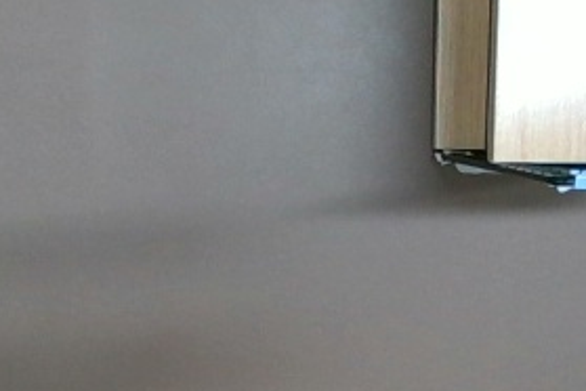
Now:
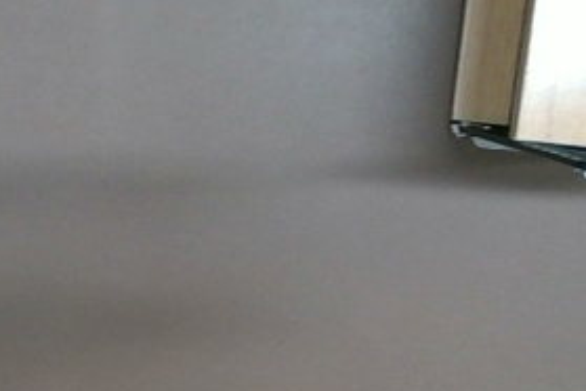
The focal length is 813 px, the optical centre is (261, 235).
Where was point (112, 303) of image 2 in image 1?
[122, 355]
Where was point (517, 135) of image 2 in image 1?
[494, 158]
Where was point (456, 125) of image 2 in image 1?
[439, 153]
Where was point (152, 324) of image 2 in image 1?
[162, 372]
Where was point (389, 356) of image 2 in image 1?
[397, 383]
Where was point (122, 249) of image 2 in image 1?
[128, 301]
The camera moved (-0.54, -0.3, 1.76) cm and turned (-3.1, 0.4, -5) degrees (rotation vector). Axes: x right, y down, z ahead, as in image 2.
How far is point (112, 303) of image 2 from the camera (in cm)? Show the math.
In image 1: (122, 355)
Lens distortion: small
With the camera's turn undone = (122, 355) rotated by (3.1, -0.4, 5) degrees = (109, 298)
Shift in y = 298 − 303 = -5 px, too small to triangulate
Depth by eye ≈ 60.7 cm
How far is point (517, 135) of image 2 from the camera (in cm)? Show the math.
In image 1: (494, 158)
Lens distortion: small
With the camera's turn undone = (494, 158) rotated by (3.1, -0.4, 5) degrees = (497, 134)
Shift in x = 497 − 517 = -20 px
Pixels from centre = 497 − 261 = 236 px
Depth = (focal length × move right − pixels from centre × move ahead) / shift = (813 × (-0.54) − 236 × 1.76) / (-20) = (-439.02 − 415.36) / (-20) = -854.38 / (-20) = 42.7 cm
